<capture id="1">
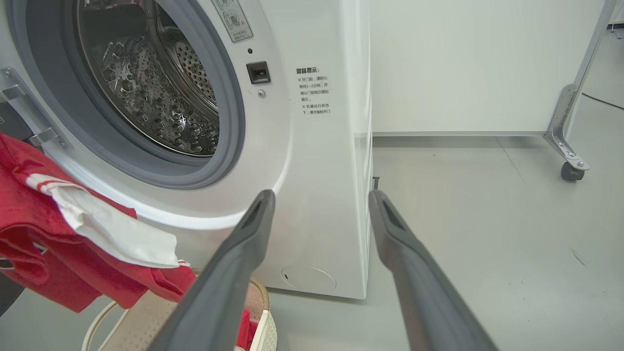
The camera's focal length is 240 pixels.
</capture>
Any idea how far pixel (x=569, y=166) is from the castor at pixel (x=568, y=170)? 0.5 inches
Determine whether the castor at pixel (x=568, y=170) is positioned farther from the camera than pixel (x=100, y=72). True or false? true
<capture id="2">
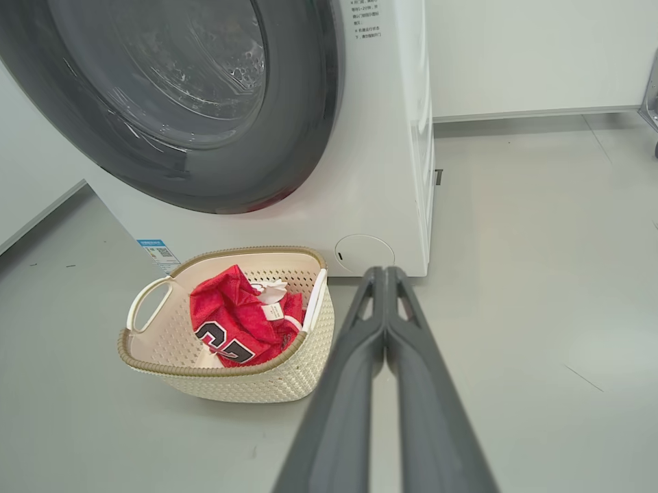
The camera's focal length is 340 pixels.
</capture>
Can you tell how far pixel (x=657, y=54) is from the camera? 28.0 inches
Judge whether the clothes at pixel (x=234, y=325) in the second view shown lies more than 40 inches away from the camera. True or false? false
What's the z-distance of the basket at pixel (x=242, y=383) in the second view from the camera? 18.1 inches
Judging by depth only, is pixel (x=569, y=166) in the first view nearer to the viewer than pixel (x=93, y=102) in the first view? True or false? false
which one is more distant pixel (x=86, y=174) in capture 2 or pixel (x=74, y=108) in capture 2 pixel (x=86, y=174) in capture 2
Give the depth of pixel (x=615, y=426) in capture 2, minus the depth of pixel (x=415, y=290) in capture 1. 11.7 inches
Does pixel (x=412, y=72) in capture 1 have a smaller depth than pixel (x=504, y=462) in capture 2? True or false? false
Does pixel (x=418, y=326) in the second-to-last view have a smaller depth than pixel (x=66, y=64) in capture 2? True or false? true
